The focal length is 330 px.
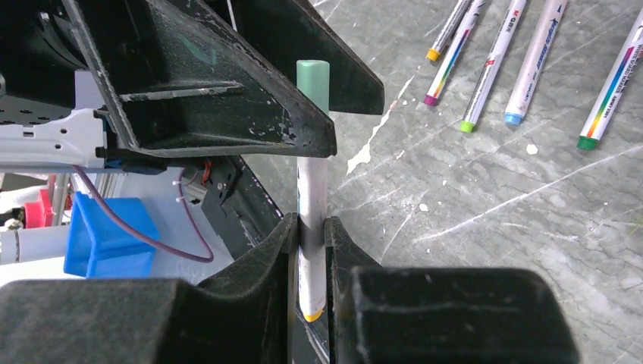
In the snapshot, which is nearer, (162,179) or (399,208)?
(399,208)

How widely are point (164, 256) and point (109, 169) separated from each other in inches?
10.84

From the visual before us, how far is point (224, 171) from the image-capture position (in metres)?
0.478

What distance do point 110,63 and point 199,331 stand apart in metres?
0.113

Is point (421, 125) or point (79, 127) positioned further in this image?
point (79, 127)

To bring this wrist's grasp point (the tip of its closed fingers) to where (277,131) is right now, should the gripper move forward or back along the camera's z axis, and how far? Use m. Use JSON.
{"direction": "back", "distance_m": 0.035}

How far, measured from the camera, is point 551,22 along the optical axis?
220 mm

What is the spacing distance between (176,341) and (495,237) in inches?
10.32

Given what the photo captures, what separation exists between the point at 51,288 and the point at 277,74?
8.8cm

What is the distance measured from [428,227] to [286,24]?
0.686 feet

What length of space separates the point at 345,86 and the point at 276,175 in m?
0.285

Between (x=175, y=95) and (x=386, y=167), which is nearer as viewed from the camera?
(x=175, y=95)

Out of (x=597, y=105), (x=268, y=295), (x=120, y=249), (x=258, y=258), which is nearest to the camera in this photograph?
(x=268, y=295)

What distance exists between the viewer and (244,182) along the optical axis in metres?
0.460

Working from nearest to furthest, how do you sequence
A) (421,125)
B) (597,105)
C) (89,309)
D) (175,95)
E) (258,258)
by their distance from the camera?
(89,309), (258,258), (175,95), (597,105), (421,125)

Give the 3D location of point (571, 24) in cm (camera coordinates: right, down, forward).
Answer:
(16.6, -10.6, 22.1)

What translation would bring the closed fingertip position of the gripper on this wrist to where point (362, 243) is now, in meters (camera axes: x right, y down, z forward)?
(0.041, 0.044, 0.183)

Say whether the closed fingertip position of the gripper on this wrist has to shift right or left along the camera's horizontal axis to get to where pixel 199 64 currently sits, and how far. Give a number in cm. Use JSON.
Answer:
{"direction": "left", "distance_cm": 3.9}

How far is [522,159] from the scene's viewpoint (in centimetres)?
24.0

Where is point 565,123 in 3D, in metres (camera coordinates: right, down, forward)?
(0.163, -0.039, 0.223)

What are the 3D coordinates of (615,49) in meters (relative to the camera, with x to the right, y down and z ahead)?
(0.183, -0.083, 0.206)

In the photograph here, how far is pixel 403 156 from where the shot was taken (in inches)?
11.92

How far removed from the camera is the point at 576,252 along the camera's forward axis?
21.9 cm

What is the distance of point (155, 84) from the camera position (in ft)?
0.420

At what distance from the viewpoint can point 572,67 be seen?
22.1cm

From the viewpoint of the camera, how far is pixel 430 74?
0.286 meters

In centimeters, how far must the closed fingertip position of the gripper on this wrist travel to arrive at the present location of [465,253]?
17.2
